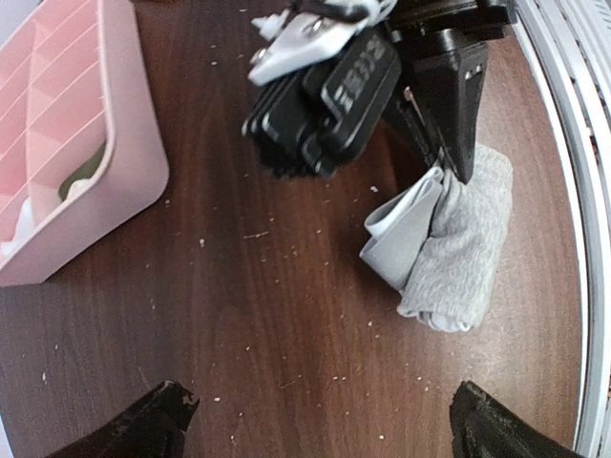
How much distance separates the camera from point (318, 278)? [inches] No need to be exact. It's 9 inches away.
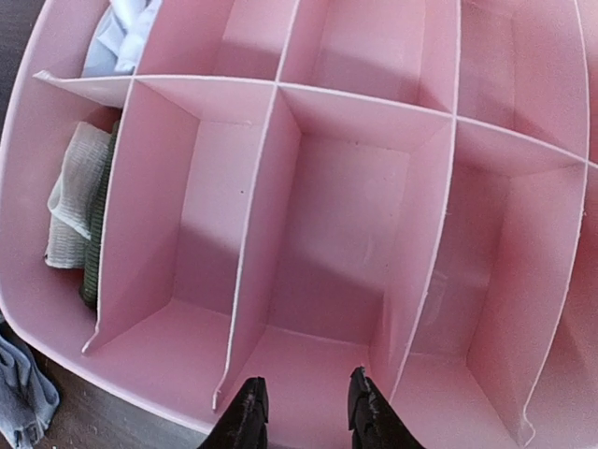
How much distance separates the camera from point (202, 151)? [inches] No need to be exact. It's 7 inches away.
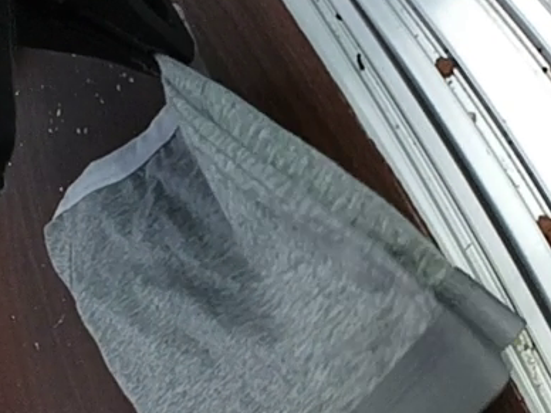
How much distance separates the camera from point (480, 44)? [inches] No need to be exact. It's 6 inches away.
